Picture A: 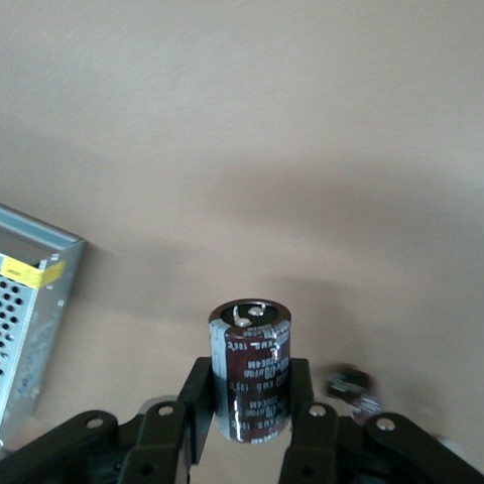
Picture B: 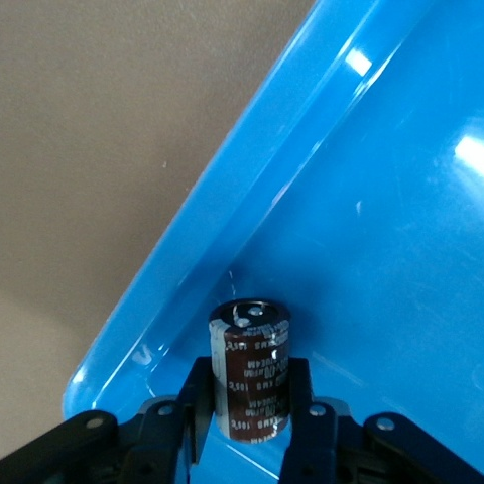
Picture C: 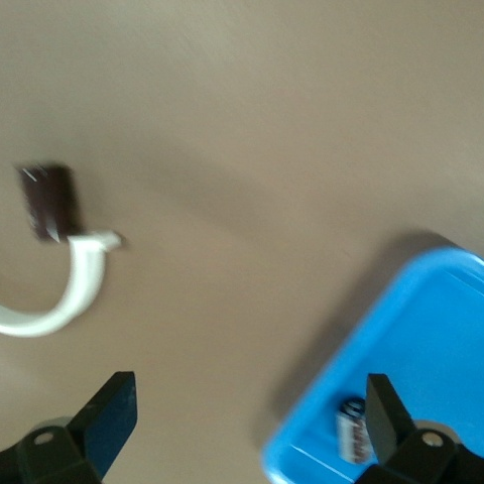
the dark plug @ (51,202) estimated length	6 cm
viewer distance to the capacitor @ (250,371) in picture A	14 cm
